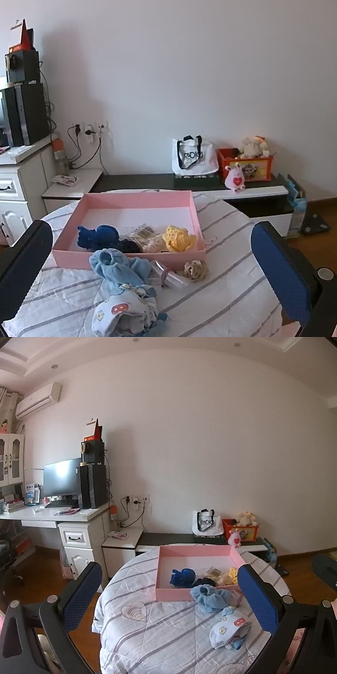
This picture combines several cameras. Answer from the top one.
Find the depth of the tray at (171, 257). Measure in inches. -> 15.7
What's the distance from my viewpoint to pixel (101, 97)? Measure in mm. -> 1515
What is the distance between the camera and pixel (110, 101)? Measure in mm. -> 1530
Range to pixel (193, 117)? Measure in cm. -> 157.7
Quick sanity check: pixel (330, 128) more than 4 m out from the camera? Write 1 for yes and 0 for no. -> 0
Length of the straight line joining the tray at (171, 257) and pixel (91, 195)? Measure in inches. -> 12.7
